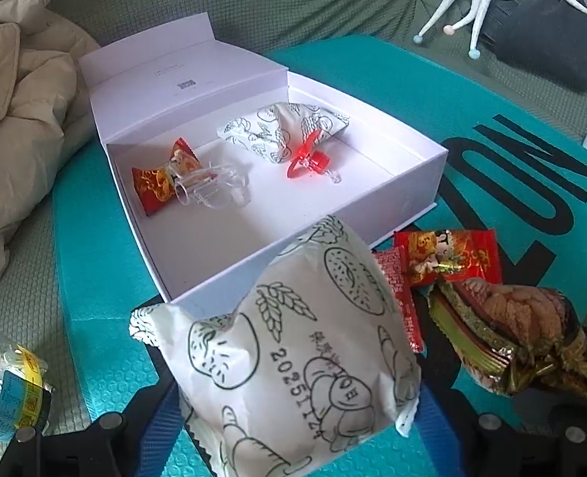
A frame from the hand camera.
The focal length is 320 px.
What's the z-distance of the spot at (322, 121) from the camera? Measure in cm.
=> It's roughly 29.8 cm from the lens.
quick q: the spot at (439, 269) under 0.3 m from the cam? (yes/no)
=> yes
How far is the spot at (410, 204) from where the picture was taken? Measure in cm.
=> Roughly 23.4 cm from the viewpoint.
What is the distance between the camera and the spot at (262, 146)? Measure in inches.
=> Roughly 11.4 in from the viewpoint.
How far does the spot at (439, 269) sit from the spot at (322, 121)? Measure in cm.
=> Straight line: 18.0 cm.
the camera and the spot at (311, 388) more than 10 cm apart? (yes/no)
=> no
